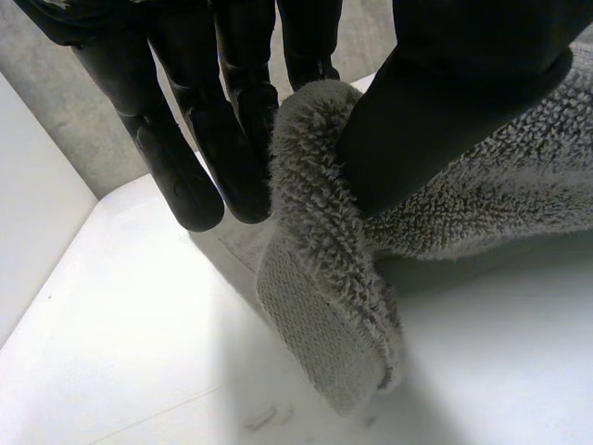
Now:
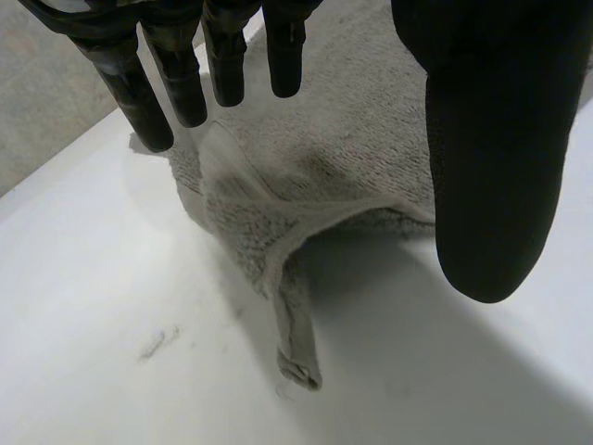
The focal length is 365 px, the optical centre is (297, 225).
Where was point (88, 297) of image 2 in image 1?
[193, 326]
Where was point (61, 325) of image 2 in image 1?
[161, 347]
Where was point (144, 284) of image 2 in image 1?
[255, 336]
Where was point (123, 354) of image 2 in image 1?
[225, 413]
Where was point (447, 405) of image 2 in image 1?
out of view
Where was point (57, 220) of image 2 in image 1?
[170, 228]
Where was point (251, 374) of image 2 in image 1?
out of view
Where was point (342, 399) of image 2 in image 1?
out of view
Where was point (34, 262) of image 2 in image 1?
[142, 265]
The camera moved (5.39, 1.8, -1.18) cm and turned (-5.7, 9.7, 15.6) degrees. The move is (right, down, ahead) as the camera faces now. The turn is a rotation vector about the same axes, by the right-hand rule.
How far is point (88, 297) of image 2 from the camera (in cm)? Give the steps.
Same point in image 1: (193, 326)
Lens distortion: small
Without the rotation = (193, 326) rotated by (5.7, -9.7, -15.6) degrees = (155, 326)
Shift in x = 155 - 88 = 67 px
Pixels from centre = 155 - 297 = -142 px
Depth = (focal length * move right - pixels from centre * move ahead) / shift = (365 * 5.39 - (-142) * (-1.18)) / 67 = (1967.35 - 167.56) / 67 = 1799.79 / 67 = 26.9 cm
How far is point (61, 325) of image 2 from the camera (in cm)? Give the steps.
Same point in image 1: (161, 347)
Lens distortion: small
Without the rotation = (161, 347) rotated by (5.7, -9.7, -15.6) degrees = (128, 357)
Shift in x = 128 - 61 = 67 px
Pixels from centre = 128 - 297 = -169 px
Depth = (focal length * move right - pixels from centre * move ahead) / shift = (365 * 5.39 - (-169) * (-1.18)) / 67 = (1967.35 - 199.42) / 67 = 1767.93 / 67 = 26.4 cm
